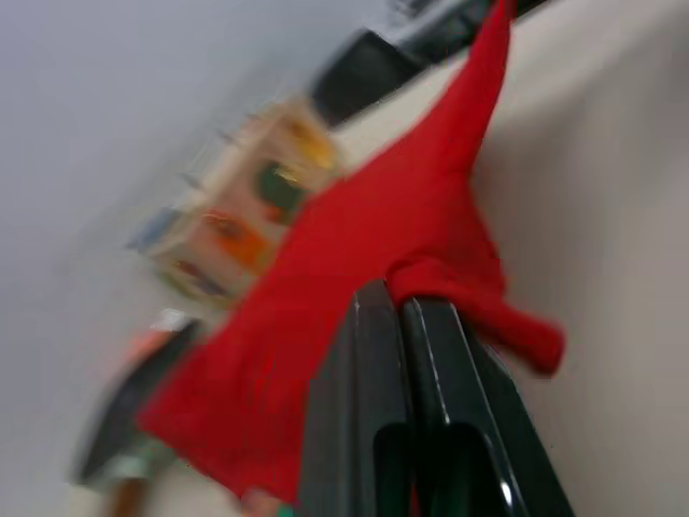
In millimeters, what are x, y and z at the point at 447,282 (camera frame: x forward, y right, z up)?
(80, 20, -5)

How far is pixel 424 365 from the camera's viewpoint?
0.064 metres

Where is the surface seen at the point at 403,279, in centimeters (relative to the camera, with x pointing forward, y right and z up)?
(8.4, 1.2, -0.4)

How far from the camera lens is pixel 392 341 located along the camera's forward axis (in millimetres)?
67

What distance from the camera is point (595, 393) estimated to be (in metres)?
0.167

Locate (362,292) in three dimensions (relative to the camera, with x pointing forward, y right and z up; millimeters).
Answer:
(85, 4, -7)

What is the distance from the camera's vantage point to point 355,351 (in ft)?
0.214

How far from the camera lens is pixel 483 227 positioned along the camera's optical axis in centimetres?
19.5

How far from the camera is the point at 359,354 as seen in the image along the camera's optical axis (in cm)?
6.5

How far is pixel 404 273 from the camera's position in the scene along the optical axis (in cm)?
8.8

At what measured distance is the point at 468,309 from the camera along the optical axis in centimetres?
7.9

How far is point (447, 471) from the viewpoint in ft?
0.192
